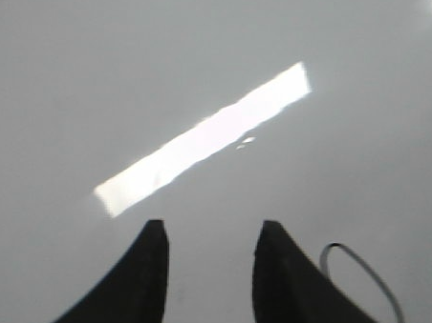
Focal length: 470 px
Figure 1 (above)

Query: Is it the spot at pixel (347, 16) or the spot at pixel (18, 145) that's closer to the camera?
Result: The spot at pixel (18, 145) is closest.
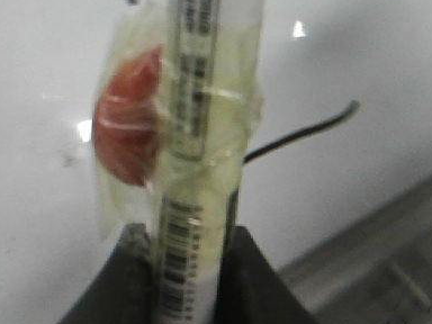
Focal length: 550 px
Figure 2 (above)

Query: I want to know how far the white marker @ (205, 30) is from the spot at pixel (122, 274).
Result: 4.4 cm or so.
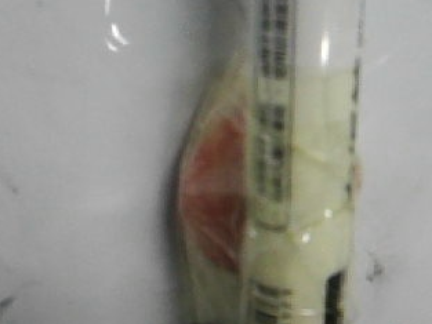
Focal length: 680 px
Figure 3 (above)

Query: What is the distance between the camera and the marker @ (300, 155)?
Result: The camera is 8.1 cm from the marker @ (300, 155).
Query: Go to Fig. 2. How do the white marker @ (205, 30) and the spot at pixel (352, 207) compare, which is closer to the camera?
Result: Pretty sure it's the white marker @ (205, 30).
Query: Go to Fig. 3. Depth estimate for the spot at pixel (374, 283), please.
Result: I'd estimate 11.3 cm.
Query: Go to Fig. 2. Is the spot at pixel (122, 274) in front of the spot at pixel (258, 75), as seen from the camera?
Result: Yes
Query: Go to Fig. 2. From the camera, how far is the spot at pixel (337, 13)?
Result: The spot at pixel (337, 13) sits about 21.1 cm away.
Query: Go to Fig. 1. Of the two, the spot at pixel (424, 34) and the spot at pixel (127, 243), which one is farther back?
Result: The spot at pixel (424, 34), it's more distant.
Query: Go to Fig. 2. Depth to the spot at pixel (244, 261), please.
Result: Approximately 9.8 cm.
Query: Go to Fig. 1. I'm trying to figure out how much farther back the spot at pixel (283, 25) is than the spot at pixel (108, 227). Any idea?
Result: About 8.7 cm further away.
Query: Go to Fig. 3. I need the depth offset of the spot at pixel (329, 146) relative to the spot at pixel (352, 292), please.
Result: Just about -3.2 cm.
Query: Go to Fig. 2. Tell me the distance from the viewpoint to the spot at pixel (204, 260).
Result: About 8.5 cm.
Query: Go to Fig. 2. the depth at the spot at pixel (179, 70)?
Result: Close to 7.1 cm.
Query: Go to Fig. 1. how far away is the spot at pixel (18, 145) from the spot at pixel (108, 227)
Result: Around 9.9 cm, point to point.
